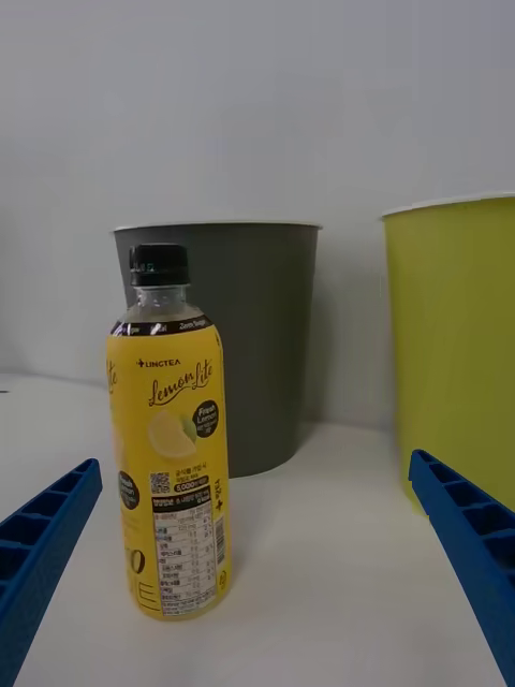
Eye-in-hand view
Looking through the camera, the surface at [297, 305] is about 15.2in away.
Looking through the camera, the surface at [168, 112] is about 20.5in away.
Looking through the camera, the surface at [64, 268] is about 26.2in away.
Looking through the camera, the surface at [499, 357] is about 10.2in away.
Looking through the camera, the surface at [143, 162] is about 21.8in away.
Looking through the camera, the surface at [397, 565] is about 10.7in away.
